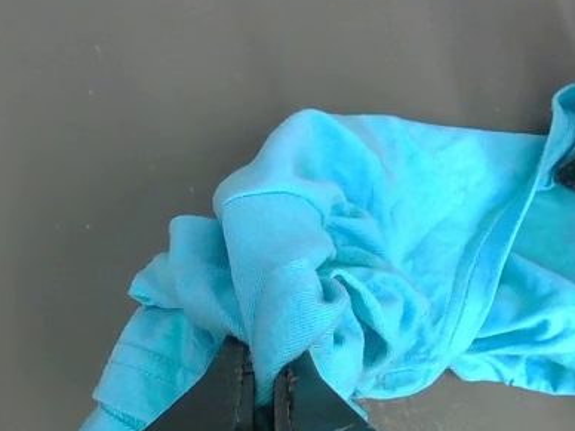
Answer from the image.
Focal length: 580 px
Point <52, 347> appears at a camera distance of 0.278 m.
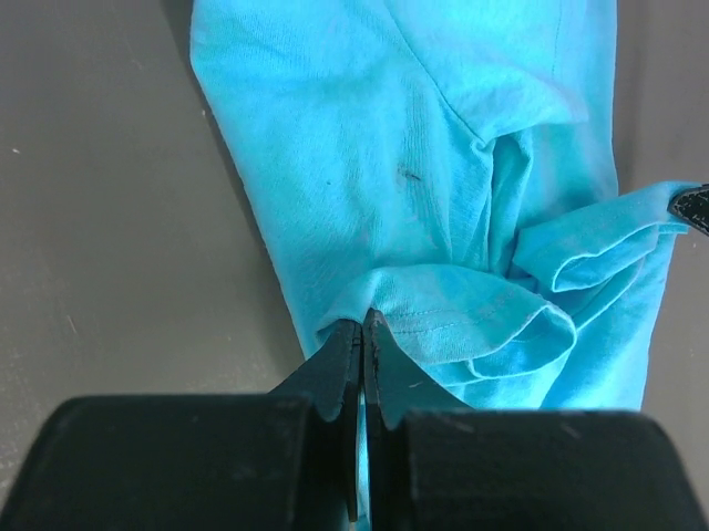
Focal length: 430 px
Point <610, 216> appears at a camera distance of 0.199 m.
